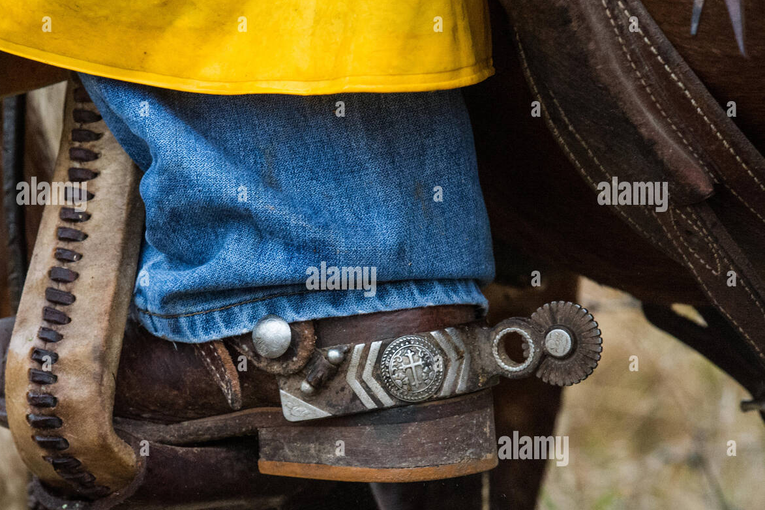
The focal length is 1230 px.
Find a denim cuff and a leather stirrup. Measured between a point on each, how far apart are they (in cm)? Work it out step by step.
Denim cuff: at (295, 307), depth ~ 62.2 cm
Leather stirrup: at (77, 313), depth ~ 65.3 cm
Difference in the image plane ~ 11.7 cm
Depth difference = 65.3 - 62.2 = 3.1 cm
Distance = sqrt(difference in the image plane**2 + depth difference**2) = sqrt(11.7**2 + 3.1**2) = 12.1 cm
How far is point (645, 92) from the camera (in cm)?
57.8
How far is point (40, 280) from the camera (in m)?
0.663
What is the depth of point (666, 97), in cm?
57.8
